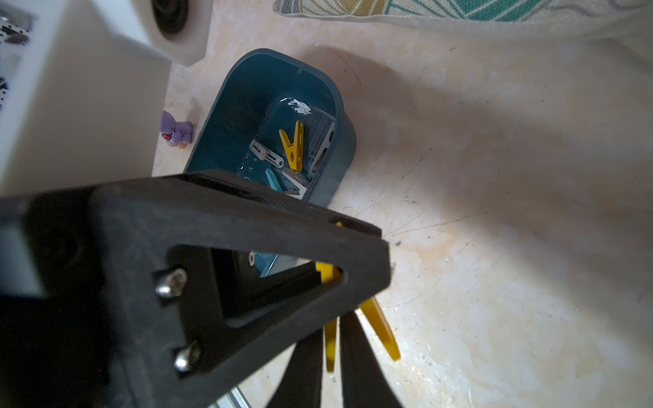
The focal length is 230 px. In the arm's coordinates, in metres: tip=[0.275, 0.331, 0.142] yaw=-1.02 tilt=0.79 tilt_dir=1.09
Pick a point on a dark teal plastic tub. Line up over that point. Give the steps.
Dark teal plastic tub: pixel (270, 85)
Spot straight below the gripper: (339, 333)
Gap right in the image ~ -0.130 m
Gap up in the image ~ 0.209 m
Image right, in the arm's axes = (cos(yaw), sin(yaw)) = (cos(-1.02), sin(-1.02)) = (0.523, -0.852)
Image up, in the arm's axes = (-sin(yaw), cos(yaw)) = (0.852, 0.523)
Move = gap right * image right + gap up * image up = -0.130 * (0.523, -0.852) + 0.209 * (0.852, 0.523) = (0.110, 0.220) m
New position = tip + move = (0.275, 0.331) + (0.110, 0.220) = (0.385, 0.551) m
Distance to move = sqrt(0.110**2 + 0.220**2) = 0.246 m
Already lined up (within 0.02 m)? 0.246 >= 0.02, so no
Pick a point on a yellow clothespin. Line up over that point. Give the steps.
Yellow clothespin: pixel (293, 149)
Spot straight below the gripper: (339, 333)
Gap right in the image ~ -0.104 m
Gap up in the image ~ 0.134 m
Image right, in the arm's axes = (cos(yaw), sin(yaw)) = (cos(-1.02), sin(-1.02)) = (0.523, -0.852)
Image up, in the arm's axes = (-sin(yaw), cos(yaw)) = (0.852, 0.523)
Move = gap right * image right + gap up * image up = -0.104 * (0.523, -0.852) + 0.134 * (0.852, 0.523) = (0.060, 0.159) m
New position = tip + move = (0.275, 0.331) + (0.060, 0.159) = (0.335, 0.490) m
Distance to move = sqrt(0.060**2 + 0.159**2) = 0.170 m
Already lined up (within 0.02 m)? 0.170 >= 0.02, so no
